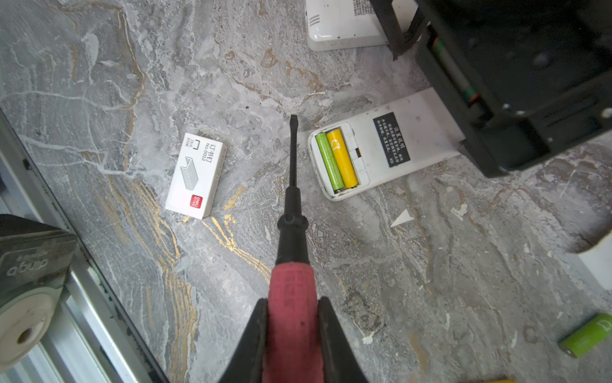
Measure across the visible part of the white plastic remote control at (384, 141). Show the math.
Real span: about 5.3 cm
Edge pixels: (372, 109), (398, 177)
Span in pixels = sqrt((398 - 372)^2 + (177 - 109)^2) = 73 px
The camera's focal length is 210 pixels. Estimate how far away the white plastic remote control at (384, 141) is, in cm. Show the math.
Distance = focal length * real span / span in pixels = 210 * 5.3 / 73 = 15.2 cm
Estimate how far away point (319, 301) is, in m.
0.088
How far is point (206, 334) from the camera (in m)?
0.169
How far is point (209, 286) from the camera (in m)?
0.172
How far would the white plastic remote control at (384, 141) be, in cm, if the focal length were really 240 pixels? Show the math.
Distance = focal length * real span / span in pixels = 240 * 5.3 / 73 = 17.4 cm
